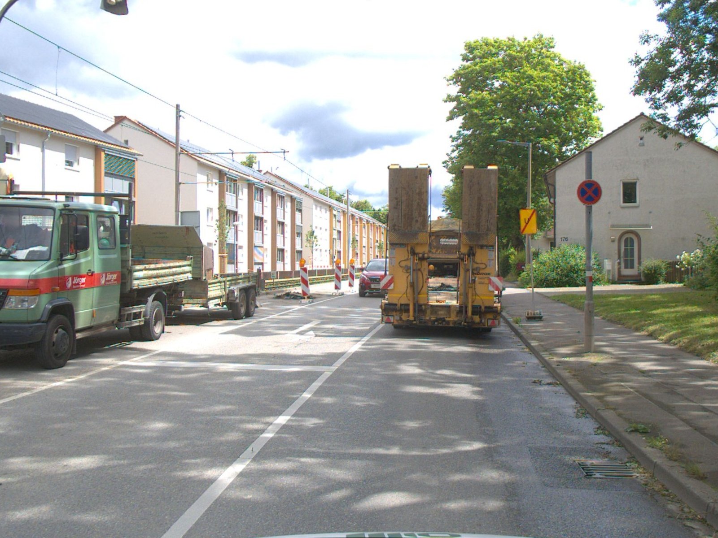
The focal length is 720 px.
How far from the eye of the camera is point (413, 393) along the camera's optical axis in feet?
28.8

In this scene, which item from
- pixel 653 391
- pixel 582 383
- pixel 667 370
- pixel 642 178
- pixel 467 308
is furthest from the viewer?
pixel 642 178

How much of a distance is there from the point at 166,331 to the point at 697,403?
33.7 feet

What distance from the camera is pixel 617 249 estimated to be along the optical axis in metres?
39.4

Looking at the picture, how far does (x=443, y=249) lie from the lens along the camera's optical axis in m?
25.9

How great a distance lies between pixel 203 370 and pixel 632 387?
5.74m

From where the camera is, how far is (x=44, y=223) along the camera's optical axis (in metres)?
12.5

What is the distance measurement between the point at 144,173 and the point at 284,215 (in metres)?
21.9

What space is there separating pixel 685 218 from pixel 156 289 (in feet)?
107

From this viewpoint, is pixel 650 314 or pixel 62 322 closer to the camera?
pixel 62 322

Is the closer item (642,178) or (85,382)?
(85,382)

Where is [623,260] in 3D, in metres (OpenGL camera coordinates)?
(14.40, 0.43, -39.27)

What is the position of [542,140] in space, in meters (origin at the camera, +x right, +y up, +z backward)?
(14.29, 9.57, -56.13)

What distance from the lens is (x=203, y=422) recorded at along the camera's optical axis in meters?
7.20

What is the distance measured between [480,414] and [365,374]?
109 inches

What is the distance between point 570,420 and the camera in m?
7.34

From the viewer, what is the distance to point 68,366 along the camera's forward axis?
414 inches

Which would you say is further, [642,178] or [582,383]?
[642,178]

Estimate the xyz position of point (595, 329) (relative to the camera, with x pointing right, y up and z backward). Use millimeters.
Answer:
(5061, -1237, -15488)

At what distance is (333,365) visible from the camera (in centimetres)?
1096

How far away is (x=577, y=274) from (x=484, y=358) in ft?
89.8

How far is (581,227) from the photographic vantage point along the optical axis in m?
40.0

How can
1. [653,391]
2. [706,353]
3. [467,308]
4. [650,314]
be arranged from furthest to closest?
[650,314] → [467,308] → [706,353] → [653,391]
